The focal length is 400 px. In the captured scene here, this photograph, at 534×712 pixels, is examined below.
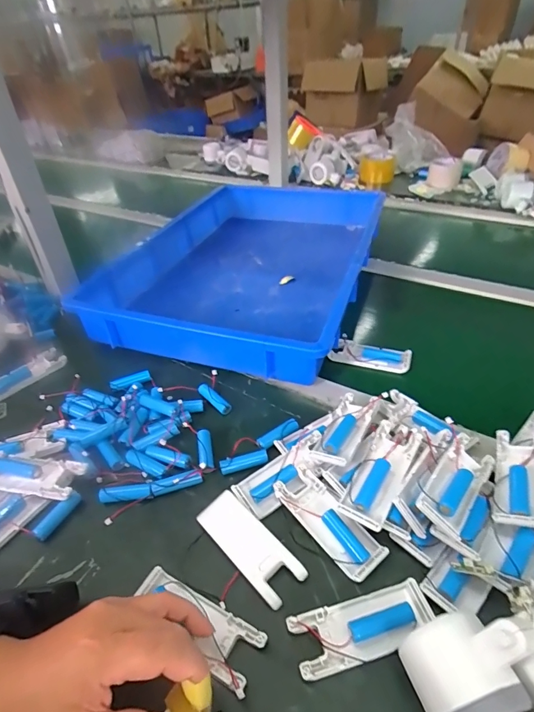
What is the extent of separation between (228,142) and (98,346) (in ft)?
3.364

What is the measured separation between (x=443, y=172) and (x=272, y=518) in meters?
1.011

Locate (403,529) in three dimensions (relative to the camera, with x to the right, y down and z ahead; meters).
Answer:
(0.116, 0.148, 0.335)

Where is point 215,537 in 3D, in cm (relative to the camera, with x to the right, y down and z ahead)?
(-4.5, 16.1, 34.5)

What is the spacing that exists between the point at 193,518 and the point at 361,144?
1208 mm

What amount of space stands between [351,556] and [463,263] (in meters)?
0.910

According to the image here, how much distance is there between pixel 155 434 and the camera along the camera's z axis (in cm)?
43.9

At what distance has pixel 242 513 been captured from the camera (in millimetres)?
358

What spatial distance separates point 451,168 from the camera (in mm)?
1033

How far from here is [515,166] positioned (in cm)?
93.2

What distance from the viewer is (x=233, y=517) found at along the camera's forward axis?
356 millimetres

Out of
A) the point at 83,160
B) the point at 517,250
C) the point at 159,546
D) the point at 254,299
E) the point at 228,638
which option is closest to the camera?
the point at 228,638

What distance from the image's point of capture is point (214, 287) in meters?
0.688

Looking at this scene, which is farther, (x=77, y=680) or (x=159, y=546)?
(x=159, y=546)

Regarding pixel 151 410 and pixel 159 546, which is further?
pixel 151 410

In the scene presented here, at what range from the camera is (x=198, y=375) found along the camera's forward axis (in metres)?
0.523

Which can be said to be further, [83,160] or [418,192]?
[83,160]

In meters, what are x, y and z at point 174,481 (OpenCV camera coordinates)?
(-0.092, 0.125, 0.391)

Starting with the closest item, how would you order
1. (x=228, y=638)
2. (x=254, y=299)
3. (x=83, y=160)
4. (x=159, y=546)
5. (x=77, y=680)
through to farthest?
(x=77, y=680) < (x=228, y=638) < (x=159, y=546) < (x=254, y=299) < (x=83, y=160)

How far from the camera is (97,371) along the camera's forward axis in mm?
559

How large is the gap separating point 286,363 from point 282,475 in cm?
13.9

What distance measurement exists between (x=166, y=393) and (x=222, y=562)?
0.718ft

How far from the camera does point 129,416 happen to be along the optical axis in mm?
455
